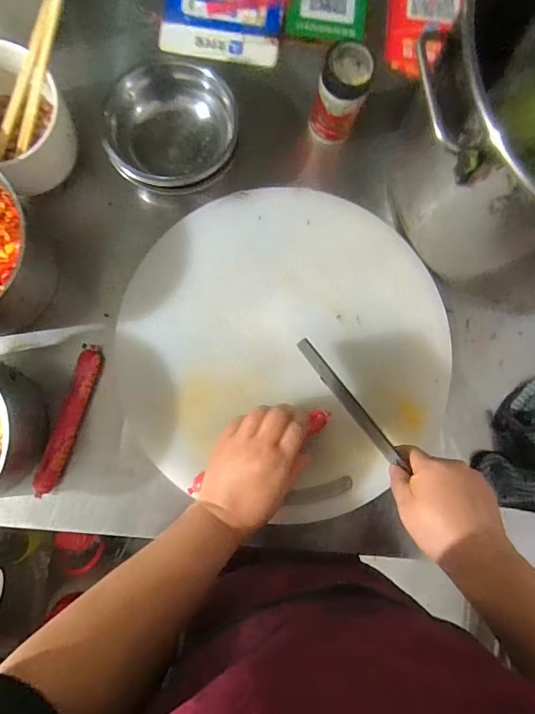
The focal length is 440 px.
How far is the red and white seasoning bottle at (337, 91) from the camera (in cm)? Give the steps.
Endpoints: (356, 42), (327, 143)
Physical span ≈ 12.1 cm
Span in the image = √((356 - 327)² + (143 - 42)²) = 105 px
Distance from the camera = focal length · physical span / span in the image = 440 · 12.1 / 105 = 50.7 cm
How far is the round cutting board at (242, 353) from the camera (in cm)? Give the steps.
Endpoints: (112, 357), (452, 355)
Physical span ≈ 39.9 cm
Span in the image = √((452 - 112)² + (357 - 355)²) = 340 px
Distance from the camera = focal length · physical span / span in the image = 440 · 39.9 / 340 = 51.6 cm
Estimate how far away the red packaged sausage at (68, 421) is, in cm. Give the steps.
Endpoints: (97, 346), (41, 496)
Physical span ≈ 18.2 cm
Span in the image = √((97 - 41)² + (496 - 346)²) = 160 px
Distance from the camera = focal length · physical span / span in the image = 440 · 18.2 / 160 = 50.0 cm
